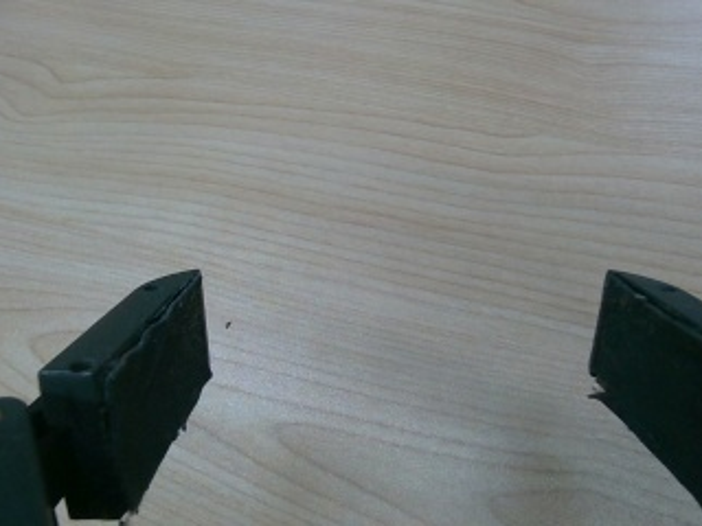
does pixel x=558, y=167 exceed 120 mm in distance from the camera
Yes
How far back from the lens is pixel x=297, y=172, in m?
Looks like 0.181 m.
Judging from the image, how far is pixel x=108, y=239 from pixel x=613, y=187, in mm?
My estimate is 178 mm.
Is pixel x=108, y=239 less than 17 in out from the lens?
Yes
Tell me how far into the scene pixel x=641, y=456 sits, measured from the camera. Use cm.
It's roughly 11.6 cm from the lens.
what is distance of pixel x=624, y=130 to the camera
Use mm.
It's 174 mm away.
